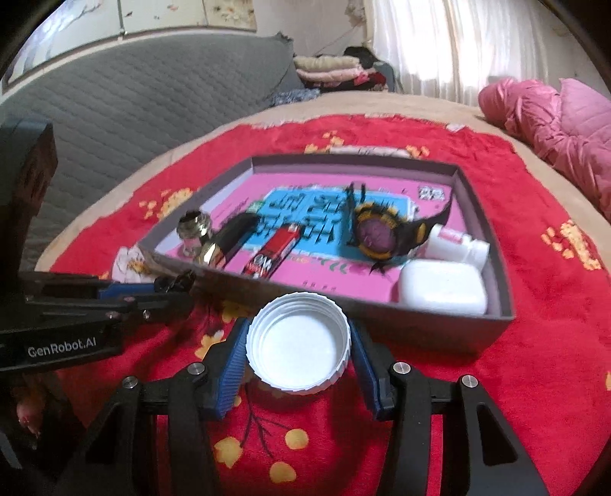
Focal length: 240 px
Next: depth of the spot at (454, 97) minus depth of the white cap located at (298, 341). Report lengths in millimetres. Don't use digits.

one thousand five hundred thirty-nine millimetres

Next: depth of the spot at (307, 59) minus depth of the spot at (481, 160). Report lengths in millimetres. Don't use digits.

one thousand forty-seven millimetres

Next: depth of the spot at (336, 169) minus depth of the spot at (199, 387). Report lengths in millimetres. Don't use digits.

two hundred twenty-eight millimetres

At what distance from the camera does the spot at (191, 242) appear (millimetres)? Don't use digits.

one hundred ninety-seven millimetres

